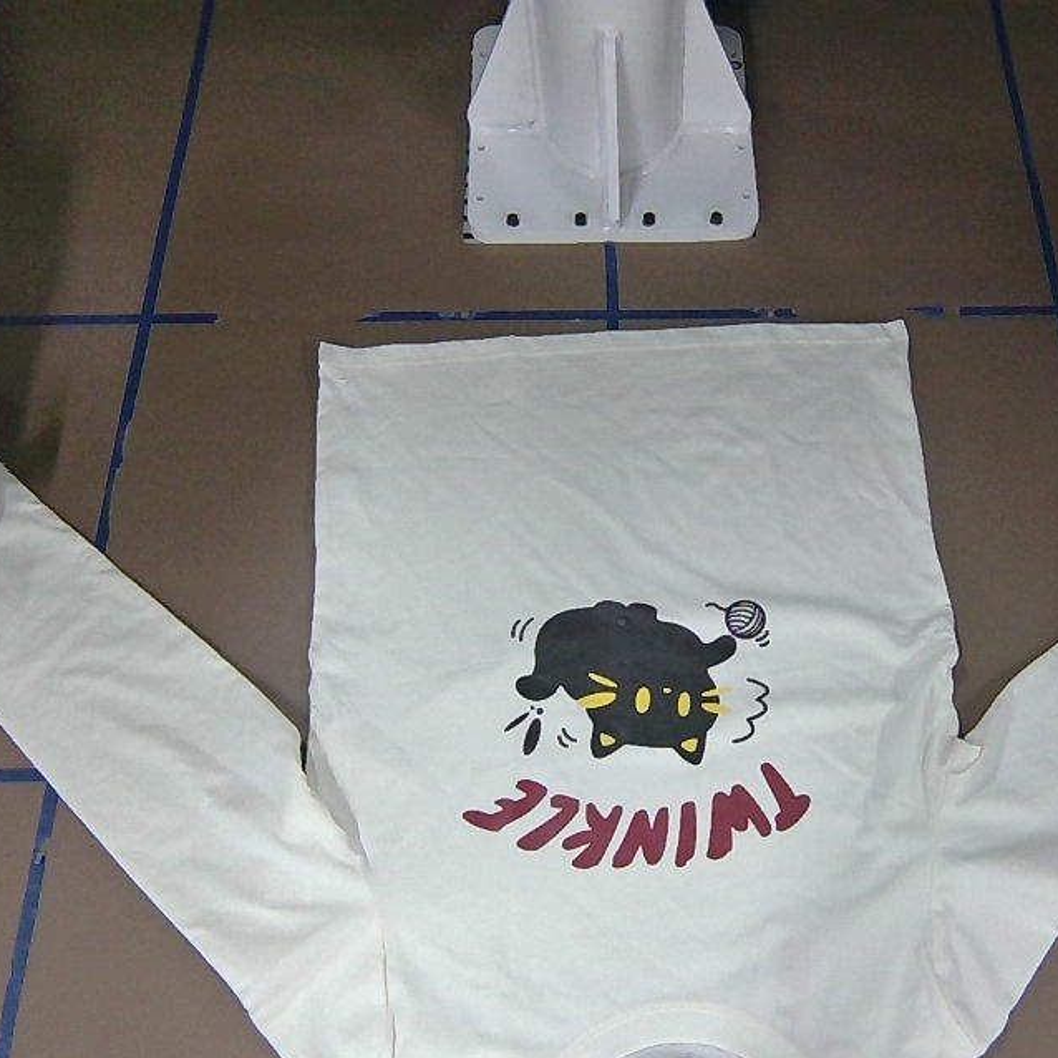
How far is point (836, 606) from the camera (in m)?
0.886
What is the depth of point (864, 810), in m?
0.816
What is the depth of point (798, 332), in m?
0.998
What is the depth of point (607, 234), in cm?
102.0
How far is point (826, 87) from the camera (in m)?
1.126
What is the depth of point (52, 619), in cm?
85.4
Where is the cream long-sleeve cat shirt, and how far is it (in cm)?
(647, 825), 81.1 cm
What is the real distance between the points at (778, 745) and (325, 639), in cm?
34.5
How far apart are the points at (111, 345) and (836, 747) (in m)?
0.687
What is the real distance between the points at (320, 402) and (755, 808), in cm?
48.6
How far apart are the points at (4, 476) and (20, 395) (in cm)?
8.0
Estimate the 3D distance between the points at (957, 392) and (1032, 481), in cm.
10.2
